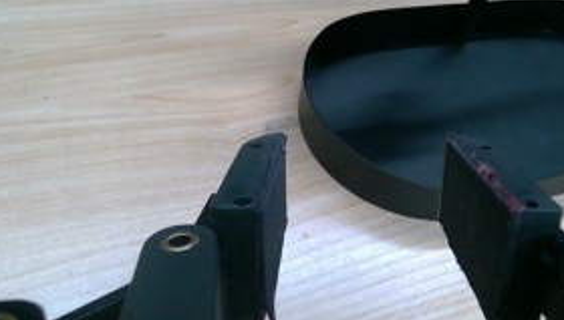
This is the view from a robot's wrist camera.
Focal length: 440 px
Input: Relative to the camera, is the tray wall at (369, 176) nearer than point (127, 35)?
Output: yes
Input: how much farther is point (345, 87) compared to point (353, 228)
Roughly is fine. Say it as you would aloud.
Output: sixty millimetres
Input: Camera-to-point (194, 69) range? Roughly is fine. Say it as you would aloud.
Output: two hundred ninety millimetres
Input: What is the true 3D distance from the tray wall at (369, 176) to point (15, 210)? Roughly is fine. Say it as you would aloud.
Output: one hundred seventy-one millimetres
Input: What is the distance between the camera and point (393, 85)? Roughly is fine. Say it as you would aloud.
Output: two hundred ninety-four millimetres
